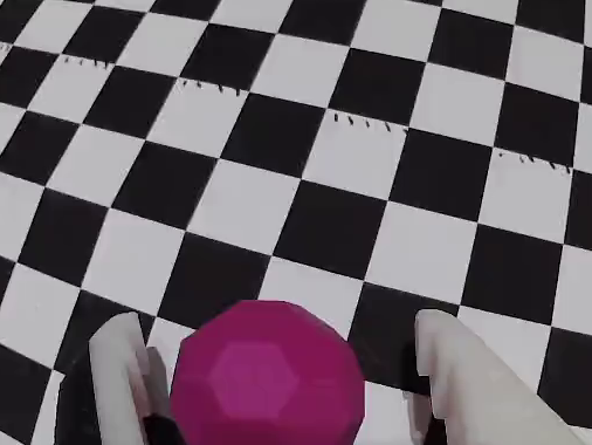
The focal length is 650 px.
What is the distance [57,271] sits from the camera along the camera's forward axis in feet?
0.45

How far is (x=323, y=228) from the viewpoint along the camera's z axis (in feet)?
0.45

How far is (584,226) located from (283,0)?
3.87 inches

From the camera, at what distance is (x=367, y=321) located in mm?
128

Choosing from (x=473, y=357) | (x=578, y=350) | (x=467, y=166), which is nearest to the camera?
(x=473, y=357)

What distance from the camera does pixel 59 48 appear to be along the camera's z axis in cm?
16.7

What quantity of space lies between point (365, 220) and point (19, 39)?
0.396ft

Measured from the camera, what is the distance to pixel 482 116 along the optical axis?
5.76 inches

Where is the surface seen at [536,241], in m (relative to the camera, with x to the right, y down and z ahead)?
(0.052, 0.004, 0.132)

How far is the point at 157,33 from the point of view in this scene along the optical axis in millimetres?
165

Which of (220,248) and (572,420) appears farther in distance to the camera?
(220,248)

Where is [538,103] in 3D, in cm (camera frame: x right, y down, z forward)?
(5.9, -2.9, 14.7)

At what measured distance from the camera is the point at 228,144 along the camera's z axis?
0.487ft

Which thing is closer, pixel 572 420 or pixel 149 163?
pixel 572 420

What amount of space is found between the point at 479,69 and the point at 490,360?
84mm

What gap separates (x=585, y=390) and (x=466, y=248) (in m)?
0.04

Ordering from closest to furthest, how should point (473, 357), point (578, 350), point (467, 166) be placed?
point (473, 357), point (578, 350), point (467, 166)

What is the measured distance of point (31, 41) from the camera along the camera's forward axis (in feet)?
0.56

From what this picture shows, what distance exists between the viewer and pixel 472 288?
0.423ft

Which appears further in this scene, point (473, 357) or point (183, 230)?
point (183, 230)

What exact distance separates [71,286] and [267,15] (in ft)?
0.28

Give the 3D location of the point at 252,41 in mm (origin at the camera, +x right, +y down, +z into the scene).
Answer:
(-12, -47, 161)

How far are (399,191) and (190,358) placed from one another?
63 mm
